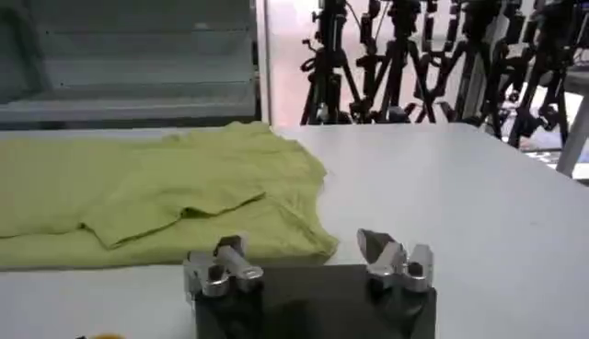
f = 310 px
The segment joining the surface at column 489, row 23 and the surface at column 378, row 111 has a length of 18.9 inches.
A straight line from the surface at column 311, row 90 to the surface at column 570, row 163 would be 41.0 inches long.
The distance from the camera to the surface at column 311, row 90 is 47.6 inches.
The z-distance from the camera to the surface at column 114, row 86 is 48.7 inches.
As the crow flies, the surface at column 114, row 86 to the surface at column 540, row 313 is 57.3 inches.
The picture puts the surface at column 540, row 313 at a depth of 7.8 inches.
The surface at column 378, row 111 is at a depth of 44.7 inches.
